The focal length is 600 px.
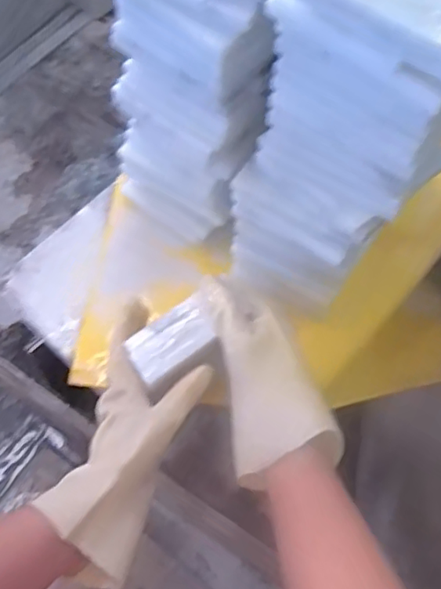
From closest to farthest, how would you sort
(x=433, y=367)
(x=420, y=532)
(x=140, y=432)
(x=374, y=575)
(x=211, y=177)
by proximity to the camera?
1. (x=374, y=575)
2. (x=140, y=432)
3. (x=211, y=177)
4. (x=433, y=367)
5. (x=420, y=532)

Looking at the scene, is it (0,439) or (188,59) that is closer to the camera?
(188,59)

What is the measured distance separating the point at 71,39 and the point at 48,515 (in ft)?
4.363

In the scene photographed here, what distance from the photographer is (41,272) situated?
613mm

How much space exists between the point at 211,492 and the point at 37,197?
0.888 meters

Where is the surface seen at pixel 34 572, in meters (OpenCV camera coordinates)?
(-0.125, 0.185, 0.416)

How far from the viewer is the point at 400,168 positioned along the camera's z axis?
0.357m

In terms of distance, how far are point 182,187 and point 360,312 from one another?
0.691ft

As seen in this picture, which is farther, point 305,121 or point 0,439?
point 0,439

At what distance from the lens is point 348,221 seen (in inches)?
16.39

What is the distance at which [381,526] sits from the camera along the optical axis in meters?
0.924

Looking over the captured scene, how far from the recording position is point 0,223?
48.70 inches

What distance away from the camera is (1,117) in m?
1.403

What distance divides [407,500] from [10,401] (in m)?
0.843

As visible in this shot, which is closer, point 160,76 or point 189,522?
point 160,76

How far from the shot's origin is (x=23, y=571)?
41.0cm

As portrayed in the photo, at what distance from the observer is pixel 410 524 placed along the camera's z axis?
2.981ft

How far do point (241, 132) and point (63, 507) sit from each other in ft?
0.993

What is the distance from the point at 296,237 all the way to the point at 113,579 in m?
0.281

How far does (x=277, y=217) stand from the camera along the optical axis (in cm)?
47.2

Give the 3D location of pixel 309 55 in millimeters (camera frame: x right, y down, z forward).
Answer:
(51, -138, 341)

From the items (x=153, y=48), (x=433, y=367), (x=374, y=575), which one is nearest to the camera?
(x=374, y=575)

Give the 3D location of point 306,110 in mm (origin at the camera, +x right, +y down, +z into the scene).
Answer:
(55, -118, 380)
